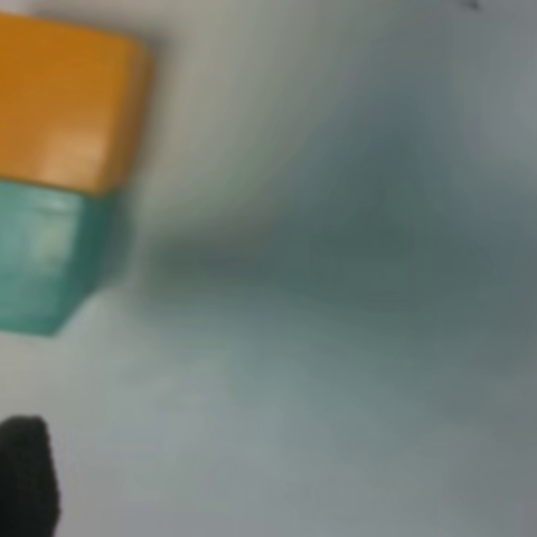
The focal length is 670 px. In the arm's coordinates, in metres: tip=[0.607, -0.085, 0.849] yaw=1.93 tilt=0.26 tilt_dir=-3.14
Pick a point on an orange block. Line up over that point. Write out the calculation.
Orange block: pixel (46, 103)
Where the gripper would land: (288, 340)
Error right in the picture ≈ -0.061 m
Error up in the picture ≈ 0.065 m
Picture right, in the arm's axes = (cos(yaw), sin(yaw)) = (cos(1.93), sin(1.93)) = (-0.352, 0.936)
Picture up, in the arm's axes = (-sin(yaw), cos(yaw)) = (-0.936, -0.352)
Move = error right × picture right + error up × picture up = -0.061 × (-0.352, 0.936) + 0.065 × (-0.936, -0.352) = (-0.039, -0.080) m
Goal = tip + move = (0.607, -0.085) + (-0.039, -0.080) = (0.568, -0.165) m
Distance to move = √((-0.039)² + (-0.080)²) = 0.089 m
Lined up to begin with (within 0.02 m)? 0.089 ≥ 0.02, so no
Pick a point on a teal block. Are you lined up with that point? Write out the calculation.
Teal block: pixel (21, 245)
Where the gripper would land: (288, 340)
Error right in the picture ≈ -0.069 m
Error up in the picture ≈ 0.029 m
Picture right, in the arm's axes = (cos(yaw), sin(yaw)) = (cos(1.93), sin(1.93)) = (-0.352, 0.936)
Picture up, in the arm's axes = (-sin(yaw), cos(yaw)) = (-0.936, -0.352)
Move = error right × picture right + error up × picture up = -0.069 × (-0.352, 0.936) + 0.029 × (-0.936, -0.352) = (-0.003, -0.075) m
Goal = tip + move = (0.607, -0.085) + (-0.003, -0.075) = (0.604, -0.160) m
Distance to move = √((-0.003)² + (-0.075)²) = 0.075 m
Lined up (within 0.02 m)? 0.075 ≥ 0.02, so no
